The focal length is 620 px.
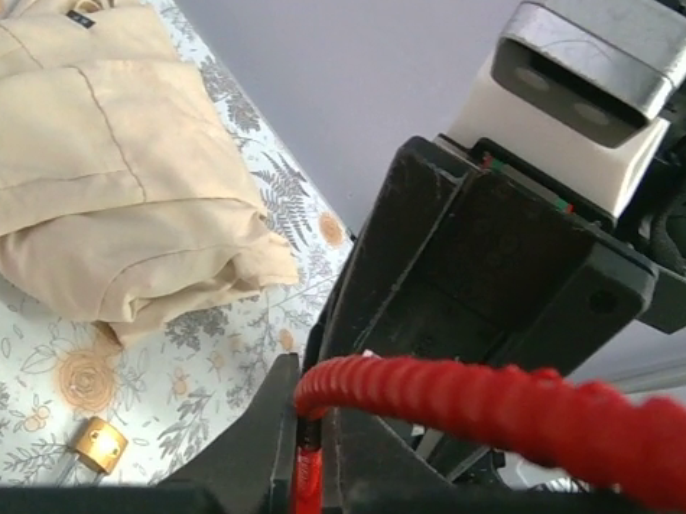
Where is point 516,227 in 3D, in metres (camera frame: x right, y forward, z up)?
(0.052, 0.191, 0.009)

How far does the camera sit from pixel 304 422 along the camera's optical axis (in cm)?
10.4

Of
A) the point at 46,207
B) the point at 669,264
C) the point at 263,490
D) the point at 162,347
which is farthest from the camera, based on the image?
the point at 162,347

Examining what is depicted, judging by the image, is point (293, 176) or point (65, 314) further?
point (293, 176)

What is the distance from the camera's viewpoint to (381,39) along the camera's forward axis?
26.20 inches

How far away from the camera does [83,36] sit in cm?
46.6

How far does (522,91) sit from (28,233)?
304mm

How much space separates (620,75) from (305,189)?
57.2 cm

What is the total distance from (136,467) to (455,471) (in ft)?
0.939

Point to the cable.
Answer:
(574, 417)

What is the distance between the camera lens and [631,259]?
0.182 metres

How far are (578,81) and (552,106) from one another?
2.2 cm

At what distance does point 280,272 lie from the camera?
545mm

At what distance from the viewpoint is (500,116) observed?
7.52 inches

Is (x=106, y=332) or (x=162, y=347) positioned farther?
(x=162, y=347)

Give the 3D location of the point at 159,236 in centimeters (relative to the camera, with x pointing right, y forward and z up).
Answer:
(-12.1, 40.6, 1.3)

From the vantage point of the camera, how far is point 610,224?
0.627ft

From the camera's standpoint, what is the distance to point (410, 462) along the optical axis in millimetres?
83
